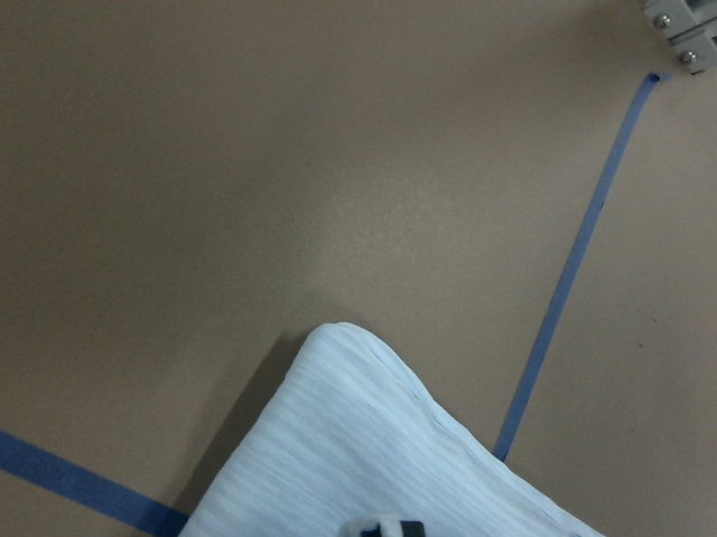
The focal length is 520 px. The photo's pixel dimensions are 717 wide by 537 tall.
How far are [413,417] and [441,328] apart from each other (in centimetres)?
4.3

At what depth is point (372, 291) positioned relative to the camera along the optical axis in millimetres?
228

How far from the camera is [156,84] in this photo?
0.191 metres

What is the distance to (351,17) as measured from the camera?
0.234 m

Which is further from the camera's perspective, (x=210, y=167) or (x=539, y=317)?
(x=539, y=317)

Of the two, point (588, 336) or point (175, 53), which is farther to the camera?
point (588, 336)

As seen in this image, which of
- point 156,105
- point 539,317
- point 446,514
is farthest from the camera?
point 539,317

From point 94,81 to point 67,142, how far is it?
0.96 inches

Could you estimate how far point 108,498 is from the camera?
6.79 inches

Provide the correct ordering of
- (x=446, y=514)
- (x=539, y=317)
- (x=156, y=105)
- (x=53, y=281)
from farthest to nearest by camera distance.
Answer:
(x=539, y=317) → (x=446, y=514) → (x=156, y=105) → (x=53, y=281)

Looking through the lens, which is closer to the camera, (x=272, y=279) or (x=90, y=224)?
(x=90, y=224)

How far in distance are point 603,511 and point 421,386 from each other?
14.6 centimetres

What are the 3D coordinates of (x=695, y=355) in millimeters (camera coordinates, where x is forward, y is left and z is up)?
(338, -219, -55)

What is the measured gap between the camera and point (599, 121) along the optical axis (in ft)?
1.015

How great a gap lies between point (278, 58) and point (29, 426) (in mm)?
163

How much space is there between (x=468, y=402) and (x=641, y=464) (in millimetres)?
136

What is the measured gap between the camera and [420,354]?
0.778 ft

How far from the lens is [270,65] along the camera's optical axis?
214 mm

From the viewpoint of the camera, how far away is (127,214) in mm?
183

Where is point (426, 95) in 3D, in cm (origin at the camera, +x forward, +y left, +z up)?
(25.0, -3.2, 8.5)

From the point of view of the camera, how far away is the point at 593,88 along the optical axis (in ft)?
1.013

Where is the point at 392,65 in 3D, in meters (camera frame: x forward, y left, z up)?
(0.242, -0.016, 0.096)

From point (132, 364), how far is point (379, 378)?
94 mm
